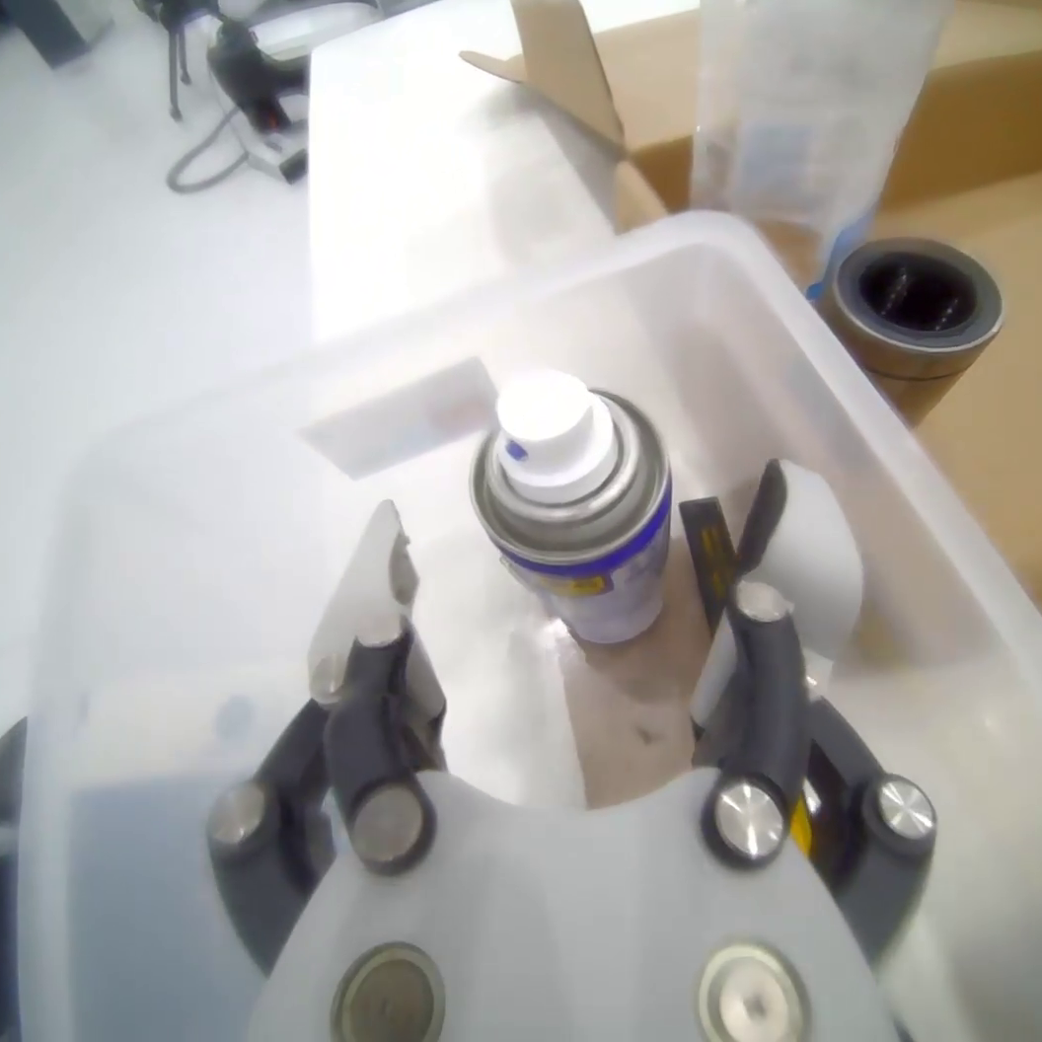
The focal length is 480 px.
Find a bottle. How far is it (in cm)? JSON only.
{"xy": [799, 98], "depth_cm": 11.2}
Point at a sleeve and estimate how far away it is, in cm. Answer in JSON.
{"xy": [913, 307], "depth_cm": 14.9}
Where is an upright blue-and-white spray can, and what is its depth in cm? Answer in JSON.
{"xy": [595, 584], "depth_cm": 10.4}
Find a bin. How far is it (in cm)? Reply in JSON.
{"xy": [850, 393], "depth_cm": 9.8}
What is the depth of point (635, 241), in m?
0.126
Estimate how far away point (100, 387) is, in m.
1.415
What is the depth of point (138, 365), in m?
1.428
